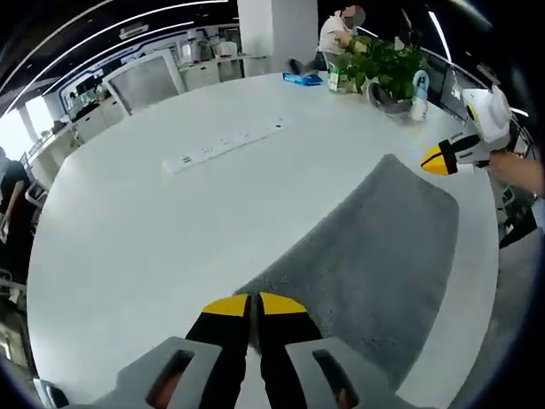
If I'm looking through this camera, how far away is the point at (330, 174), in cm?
Maybe 27 cm.
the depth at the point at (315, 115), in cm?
About 43 cm from the camera.
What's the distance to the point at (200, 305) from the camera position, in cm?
Depth: 15 cm.
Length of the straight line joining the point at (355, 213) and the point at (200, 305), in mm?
It comes to 203 mm.
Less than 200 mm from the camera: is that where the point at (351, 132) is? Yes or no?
No
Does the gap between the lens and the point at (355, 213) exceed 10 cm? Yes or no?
Yes
